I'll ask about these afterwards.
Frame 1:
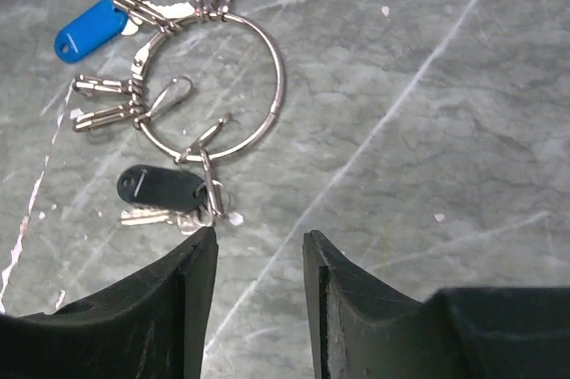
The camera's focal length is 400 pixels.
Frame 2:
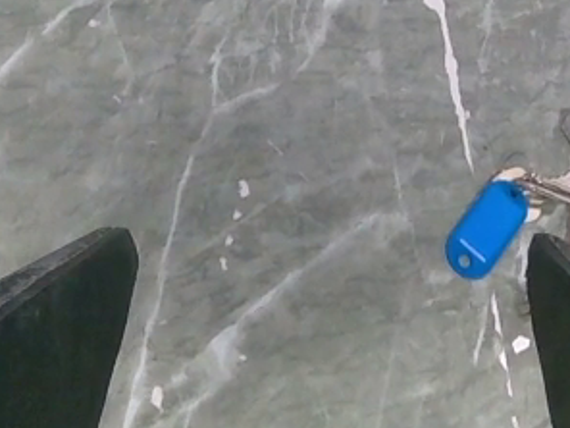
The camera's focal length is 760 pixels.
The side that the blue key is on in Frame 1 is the left.
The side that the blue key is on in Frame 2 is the right.
